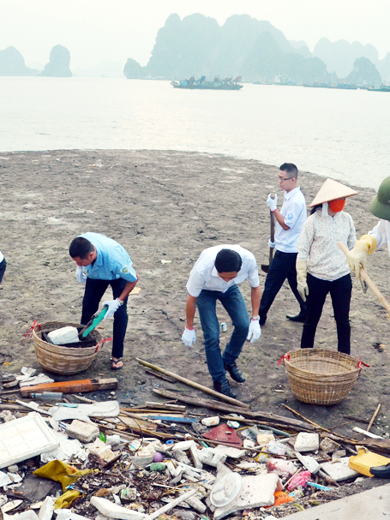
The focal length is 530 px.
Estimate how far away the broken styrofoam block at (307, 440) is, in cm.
454.7
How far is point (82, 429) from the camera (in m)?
4.555
